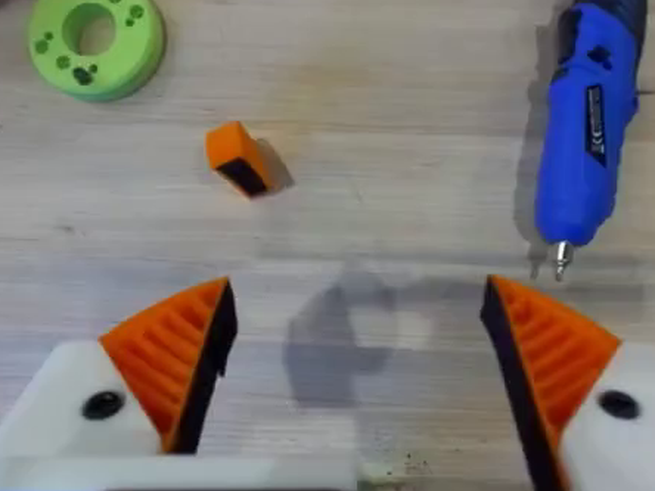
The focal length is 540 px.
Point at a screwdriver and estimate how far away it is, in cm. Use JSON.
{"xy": [602, 25], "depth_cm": 33.7}
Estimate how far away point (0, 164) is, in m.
0.381
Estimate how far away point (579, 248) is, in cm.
36.4
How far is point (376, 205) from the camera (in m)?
0.371
